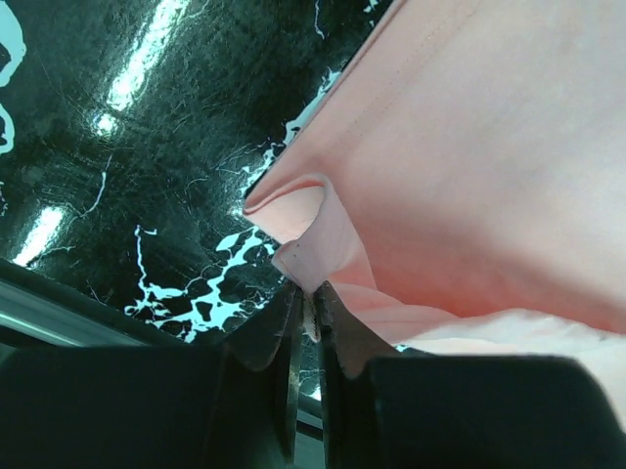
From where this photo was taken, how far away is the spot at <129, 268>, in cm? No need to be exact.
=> The camera is 21 cm from the spot at <129, 268>.
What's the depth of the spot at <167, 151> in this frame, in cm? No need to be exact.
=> Estimated at 18 cm.
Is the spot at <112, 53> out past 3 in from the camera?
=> Yes
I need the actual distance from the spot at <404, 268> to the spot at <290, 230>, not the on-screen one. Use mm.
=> Roughly 70 mm.
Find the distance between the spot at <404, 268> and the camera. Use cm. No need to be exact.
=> It's roughly 22 cm from the lens.
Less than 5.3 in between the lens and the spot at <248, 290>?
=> No
